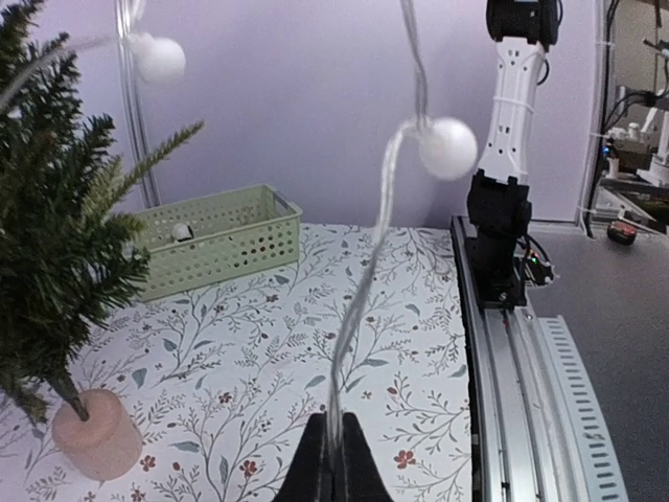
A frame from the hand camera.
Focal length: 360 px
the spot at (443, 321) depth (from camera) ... 420 millimeters
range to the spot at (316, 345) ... 398 millimeters
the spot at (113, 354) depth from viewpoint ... 384 millimeters
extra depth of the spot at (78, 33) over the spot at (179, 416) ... 230 millimeters
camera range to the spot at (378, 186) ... 721 millimeters
